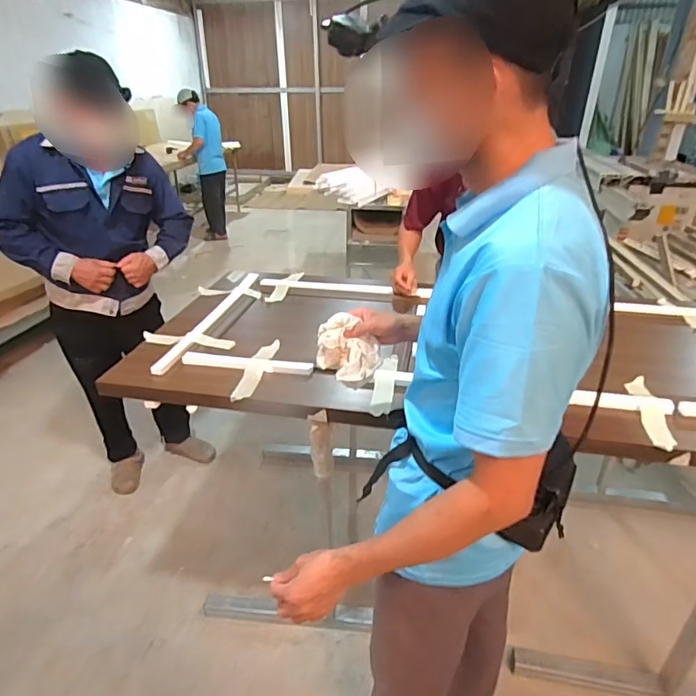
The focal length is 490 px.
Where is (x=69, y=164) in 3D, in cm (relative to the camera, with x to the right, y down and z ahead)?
(-88.5, -58.3, 156.5)

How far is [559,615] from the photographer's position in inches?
65.97

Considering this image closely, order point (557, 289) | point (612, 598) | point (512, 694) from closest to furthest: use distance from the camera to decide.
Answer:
point (557, 289) < point (512, 694) < point (612, 598)

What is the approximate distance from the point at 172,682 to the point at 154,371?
0.915 metres

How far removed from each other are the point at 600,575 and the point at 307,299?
1.373 metres

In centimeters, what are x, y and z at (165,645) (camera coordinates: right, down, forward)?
(-56.3, 91.6, 151.7)

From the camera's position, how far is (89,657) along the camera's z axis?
1503 mm

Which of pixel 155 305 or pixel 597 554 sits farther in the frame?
pixel 155 305

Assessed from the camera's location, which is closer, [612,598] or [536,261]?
[536,261]

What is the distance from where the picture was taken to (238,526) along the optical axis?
197.5 centimetres

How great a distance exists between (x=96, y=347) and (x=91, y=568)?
79.8cm

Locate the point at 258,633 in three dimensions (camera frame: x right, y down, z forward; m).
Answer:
(-0.281, 0.899, 1.553)

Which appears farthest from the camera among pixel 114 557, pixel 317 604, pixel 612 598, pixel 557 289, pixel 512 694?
pixel 114 557

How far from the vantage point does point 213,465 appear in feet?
7.337

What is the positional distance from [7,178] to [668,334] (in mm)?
2137

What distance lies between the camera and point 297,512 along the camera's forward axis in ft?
6.663

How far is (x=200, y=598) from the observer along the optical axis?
1.671 meters

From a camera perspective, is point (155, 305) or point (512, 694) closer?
point (512, 694)

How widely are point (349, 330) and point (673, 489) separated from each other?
6.204 feet

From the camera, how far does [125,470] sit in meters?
2.150

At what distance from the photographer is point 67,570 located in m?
1.761

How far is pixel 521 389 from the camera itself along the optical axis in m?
0.520

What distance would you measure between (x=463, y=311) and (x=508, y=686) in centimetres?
132.2
